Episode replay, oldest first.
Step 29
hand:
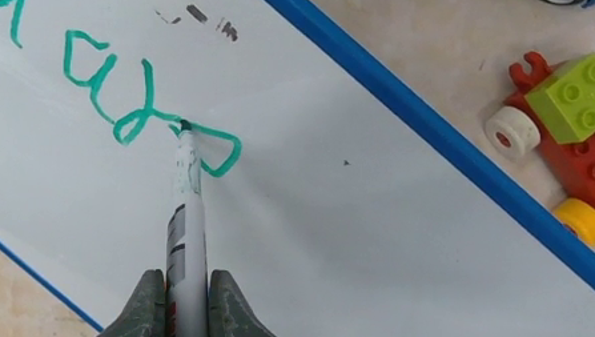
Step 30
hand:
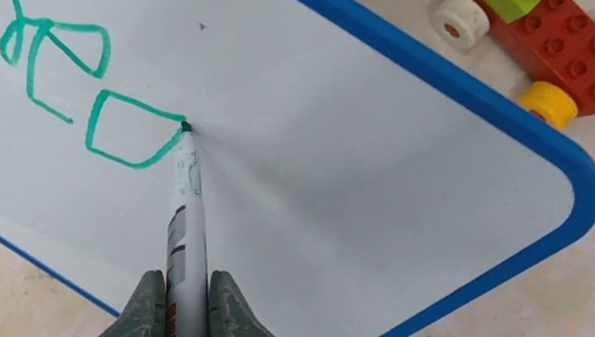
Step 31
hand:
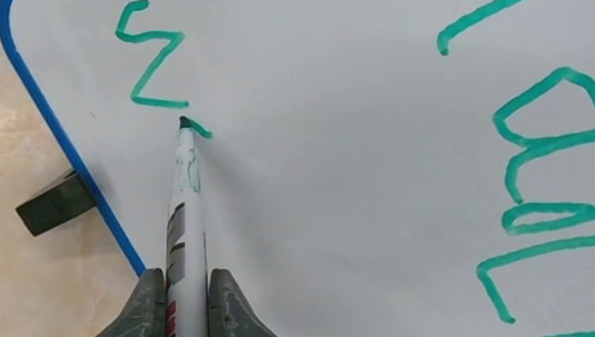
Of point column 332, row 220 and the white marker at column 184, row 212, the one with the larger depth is point column 332, row 220.
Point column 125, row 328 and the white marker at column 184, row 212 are 6cm apart.
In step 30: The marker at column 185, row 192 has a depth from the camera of 15cm.
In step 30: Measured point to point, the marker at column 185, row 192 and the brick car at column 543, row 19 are 23cm apart.
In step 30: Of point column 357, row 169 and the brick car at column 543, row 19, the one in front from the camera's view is point column 357, row 169.
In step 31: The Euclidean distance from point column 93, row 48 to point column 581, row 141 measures 14cm.
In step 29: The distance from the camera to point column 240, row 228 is 19cm.
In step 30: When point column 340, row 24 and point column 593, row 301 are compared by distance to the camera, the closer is point column 340, row 24.
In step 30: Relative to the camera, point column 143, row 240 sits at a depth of 23cm.
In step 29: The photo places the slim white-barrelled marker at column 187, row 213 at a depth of 14cm.
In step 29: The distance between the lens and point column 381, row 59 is 34cm.
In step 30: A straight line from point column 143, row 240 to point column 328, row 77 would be 12cm long.
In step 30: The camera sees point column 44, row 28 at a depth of 17cm.
